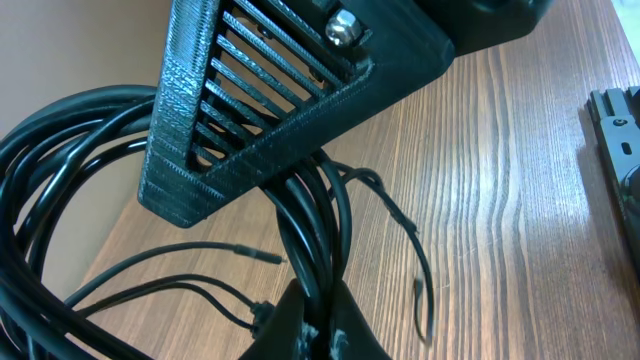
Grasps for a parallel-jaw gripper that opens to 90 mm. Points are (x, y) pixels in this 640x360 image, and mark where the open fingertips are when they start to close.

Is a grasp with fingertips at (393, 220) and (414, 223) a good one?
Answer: No

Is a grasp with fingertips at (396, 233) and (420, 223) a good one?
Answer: Yes

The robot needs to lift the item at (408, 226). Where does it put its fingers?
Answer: [[384, 221], [407, 203]]

